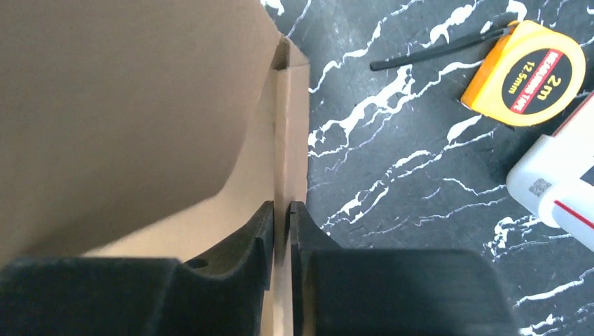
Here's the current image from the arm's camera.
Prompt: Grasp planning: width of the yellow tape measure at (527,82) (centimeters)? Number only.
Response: 5.9

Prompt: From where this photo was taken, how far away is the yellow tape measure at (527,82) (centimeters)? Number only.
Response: 18.5

